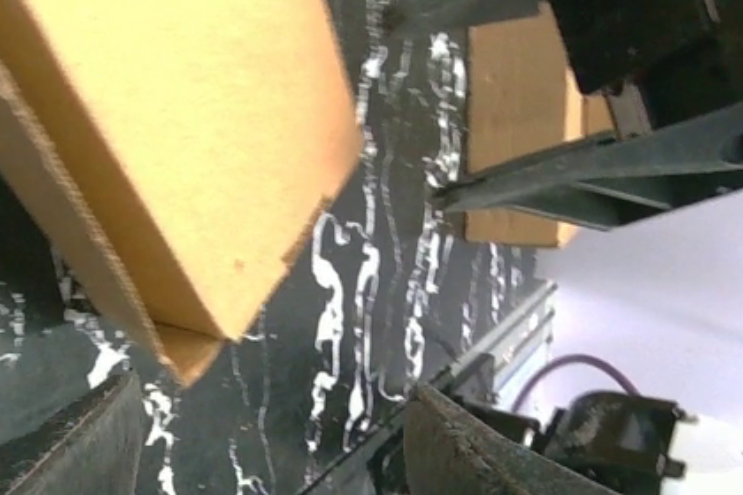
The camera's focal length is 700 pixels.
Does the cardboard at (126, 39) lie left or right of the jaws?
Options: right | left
left
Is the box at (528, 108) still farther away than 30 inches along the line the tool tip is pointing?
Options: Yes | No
No
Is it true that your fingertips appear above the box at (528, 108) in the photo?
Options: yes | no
no
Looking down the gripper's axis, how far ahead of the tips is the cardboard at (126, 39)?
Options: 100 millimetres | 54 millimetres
54 millimetres
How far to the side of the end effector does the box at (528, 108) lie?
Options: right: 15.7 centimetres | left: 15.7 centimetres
right: 15.7 centimetres
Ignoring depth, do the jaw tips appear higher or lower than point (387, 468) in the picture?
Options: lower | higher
higher
